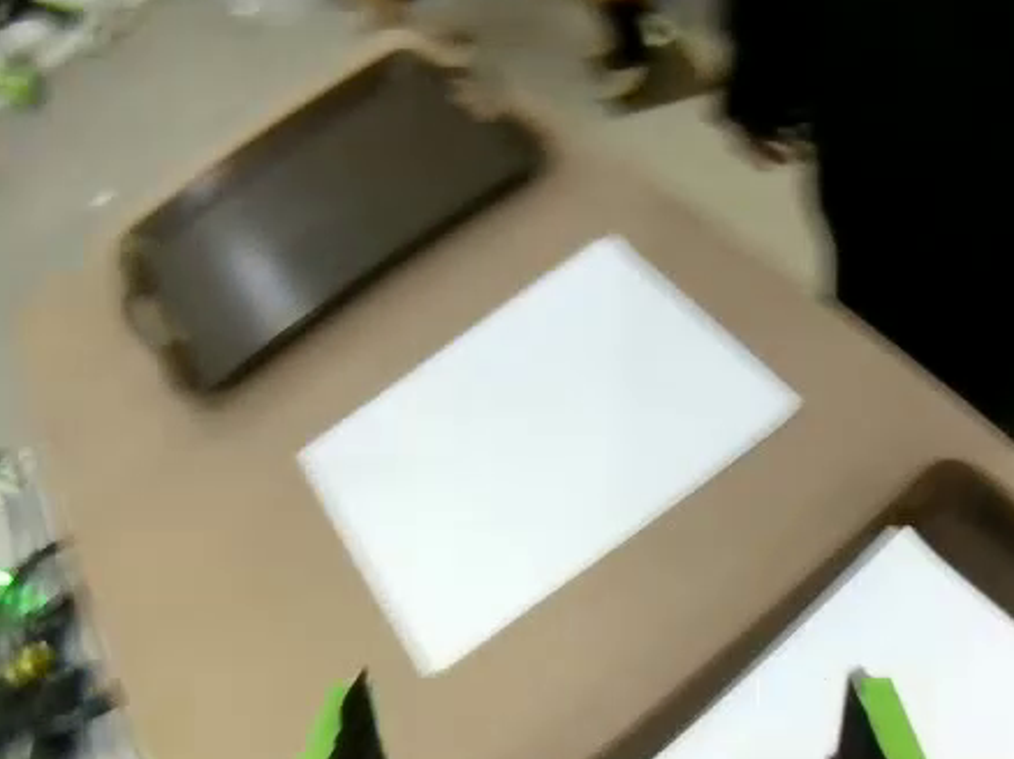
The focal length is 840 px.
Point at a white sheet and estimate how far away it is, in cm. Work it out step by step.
Pixel: (598, 396)
Edges: (362, 568), (709, 318)
Size in the image = √((709 - 362)² + (568 - 318)²) = 428 px
Real size ≈ 30.2 cm
Depth = focal length · real size / size in the image = 840 · 30.2 / 428 = 59.3 cm
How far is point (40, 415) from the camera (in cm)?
68.9
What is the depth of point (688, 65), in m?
2.162
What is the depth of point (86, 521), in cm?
61.6
